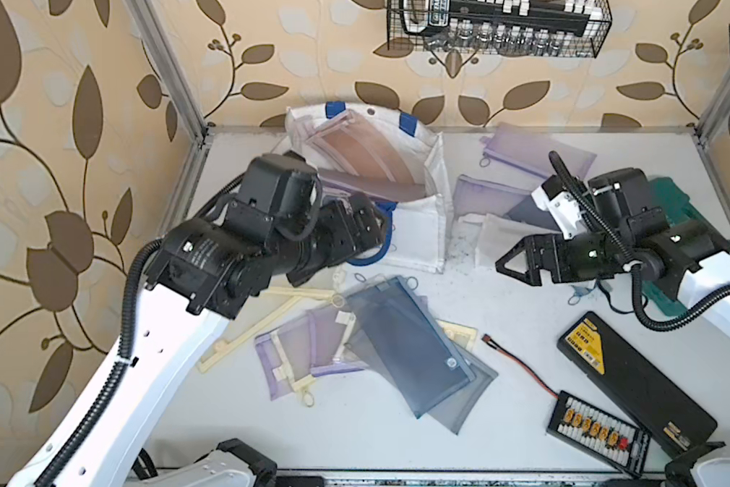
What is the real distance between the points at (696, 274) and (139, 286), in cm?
51.9
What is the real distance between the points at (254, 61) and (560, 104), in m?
0.68
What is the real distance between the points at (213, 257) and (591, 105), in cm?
99.0
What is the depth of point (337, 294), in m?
0.95
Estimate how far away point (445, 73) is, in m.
1.15
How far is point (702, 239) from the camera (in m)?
0.57
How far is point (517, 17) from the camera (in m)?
0.84
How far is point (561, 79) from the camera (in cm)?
116.4
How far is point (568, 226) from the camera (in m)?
0.72
